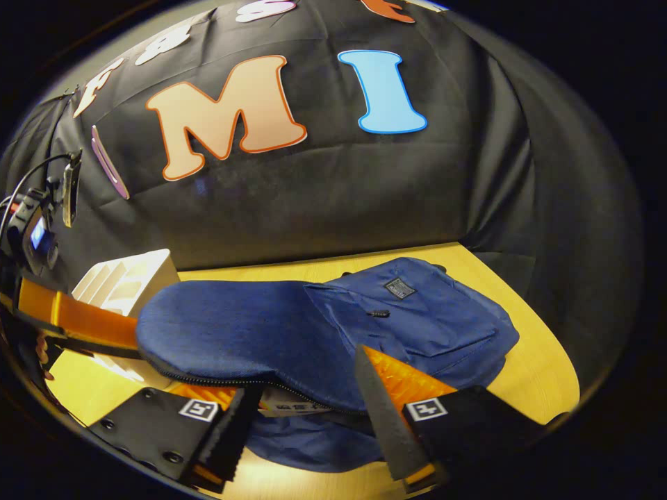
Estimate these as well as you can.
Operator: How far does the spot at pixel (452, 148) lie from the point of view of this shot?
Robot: Approx. 47.6 cm
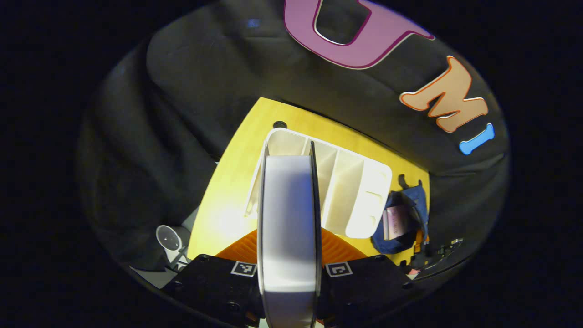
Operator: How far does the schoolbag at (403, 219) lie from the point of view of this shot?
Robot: Approx. 44.0 cm
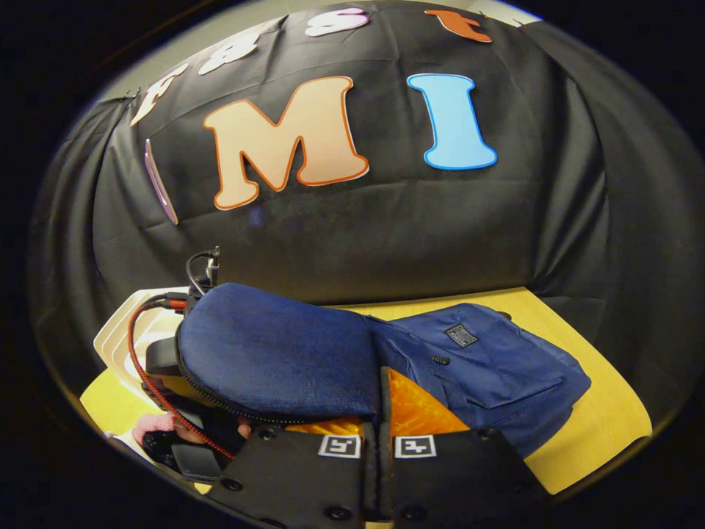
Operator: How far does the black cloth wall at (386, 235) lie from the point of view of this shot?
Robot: Approx. 53.0 cm
